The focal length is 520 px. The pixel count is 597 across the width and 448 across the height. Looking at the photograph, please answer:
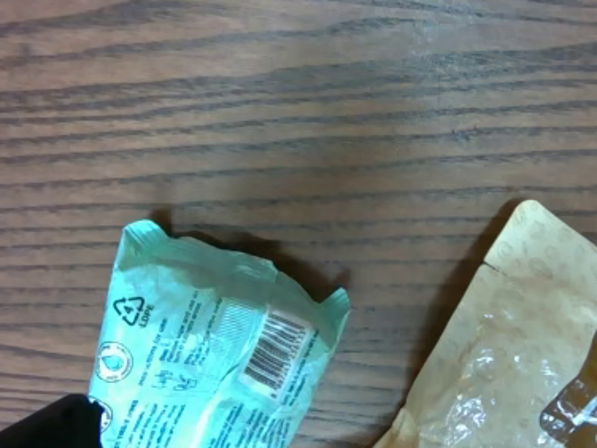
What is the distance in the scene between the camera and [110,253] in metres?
0.20

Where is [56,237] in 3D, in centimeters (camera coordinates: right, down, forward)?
(-8.5, 0.5, 19.6)

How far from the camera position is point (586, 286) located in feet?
0.52

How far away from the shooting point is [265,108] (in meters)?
0.18

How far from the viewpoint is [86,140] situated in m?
0.19

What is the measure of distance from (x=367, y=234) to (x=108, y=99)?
9.8cm

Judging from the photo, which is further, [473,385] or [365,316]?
[365,316]

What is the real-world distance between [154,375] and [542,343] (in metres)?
0.12

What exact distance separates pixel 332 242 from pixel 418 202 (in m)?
0.03

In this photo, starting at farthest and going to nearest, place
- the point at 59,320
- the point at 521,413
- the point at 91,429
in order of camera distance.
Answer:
the point at 59,320 → the point at 521,413 → the point at 91,429

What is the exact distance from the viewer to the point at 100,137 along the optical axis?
186 mm

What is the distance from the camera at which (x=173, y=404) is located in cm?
17.5

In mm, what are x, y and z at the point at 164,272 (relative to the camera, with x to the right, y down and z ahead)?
(-41, 15, 169)

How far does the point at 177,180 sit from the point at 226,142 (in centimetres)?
2.2

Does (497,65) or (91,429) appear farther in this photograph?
(497,65)

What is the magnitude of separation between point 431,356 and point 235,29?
127 mm

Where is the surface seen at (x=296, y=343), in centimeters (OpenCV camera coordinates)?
(0.0, 3.9, 17.0)

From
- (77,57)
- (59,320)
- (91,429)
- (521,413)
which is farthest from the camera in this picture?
(59,320)

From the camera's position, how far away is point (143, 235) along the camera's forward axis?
0.572 feet

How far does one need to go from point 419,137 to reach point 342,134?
26 mm

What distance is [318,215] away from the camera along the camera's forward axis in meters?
0.18

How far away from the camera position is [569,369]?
15.2 centimetres
